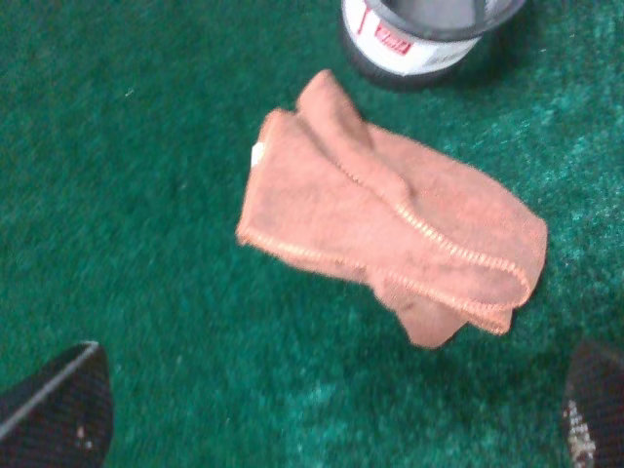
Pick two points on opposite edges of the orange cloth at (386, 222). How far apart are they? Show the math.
Actual size ≈ 16.4 cm
Endpoints: (259, 140), (517, 308)
Size in pixels = √((517 − 259)² + (308 − 140)²) = 308 px
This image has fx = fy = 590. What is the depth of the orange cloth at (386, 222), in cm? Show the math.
Depth = focal length × actual size ÷ size in pixels = 590 × 16.4 ÷ 308 = 31.4 cm
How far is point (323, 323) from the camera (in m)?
0.331
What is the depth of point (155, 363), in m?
0.326
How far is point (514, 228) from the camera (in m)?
0.324
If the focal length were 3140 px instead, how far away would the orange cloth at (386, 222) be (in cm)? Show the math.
Depth = focal length × actual size ÷ size in pixels = 3140 × 16.4 ÷ 308 = 167.2 cm
